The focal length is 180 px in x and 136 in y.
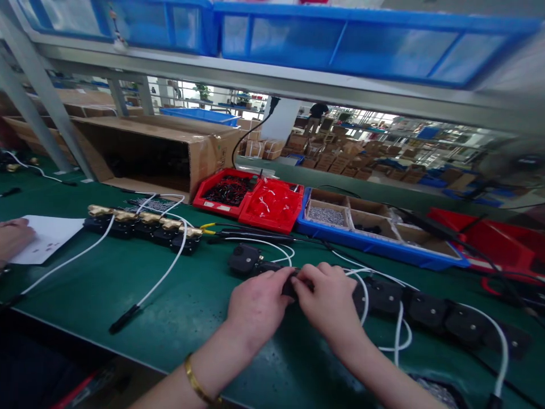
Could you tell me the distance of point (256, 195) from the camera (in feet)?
1.748

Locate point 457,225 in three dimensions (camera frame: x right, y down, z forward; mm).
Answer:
(560, 84, 624)

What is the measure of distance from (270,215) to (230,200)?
0.145m

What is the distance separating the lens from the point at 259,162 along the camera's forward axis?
108.3cm

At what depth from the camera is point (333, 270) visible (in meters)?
0.318

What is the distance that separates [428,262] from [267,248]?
437mm

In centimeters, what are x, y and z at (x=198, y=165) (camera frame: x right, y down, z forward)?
(-21.7, -14.9, 49.6)

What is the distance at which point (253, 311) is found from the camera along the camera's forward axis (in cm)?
23.3

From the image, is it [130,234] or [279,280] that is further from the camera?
[130,234]

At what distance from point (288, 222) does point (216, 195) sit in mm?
255

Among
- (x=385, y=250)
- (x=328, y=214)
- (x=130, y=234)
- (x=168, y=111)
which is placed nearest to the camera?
(x=130, y=234)

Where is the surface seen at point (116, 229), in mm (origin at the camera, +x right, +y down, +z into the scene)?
(-361, 75, 368)

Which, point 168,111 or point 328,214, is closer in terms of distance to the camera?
point 328,214

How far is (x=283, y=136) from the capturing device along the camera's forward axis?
3.574 m

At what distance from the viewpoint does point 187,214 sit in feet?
1.743

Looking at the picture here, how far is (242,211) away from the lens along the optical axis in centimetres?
51.0

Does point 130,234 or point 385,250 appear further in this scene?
point 385,250

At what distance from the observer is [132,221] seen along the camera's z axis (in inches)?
15.23

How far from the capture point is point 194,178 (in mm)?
502

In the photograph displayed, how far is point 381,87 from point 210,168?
18.73 inches

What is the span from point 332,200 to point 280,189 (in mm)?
261

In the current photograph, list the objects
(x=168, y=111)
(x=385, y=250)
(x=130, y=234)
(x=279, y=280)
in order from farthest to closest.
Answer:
(x=168, y=111)
(x=385, y=250)
(x=130, y=234)
(x=279, y=280)

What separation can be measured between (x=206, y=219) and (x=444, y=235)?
698 millimetres
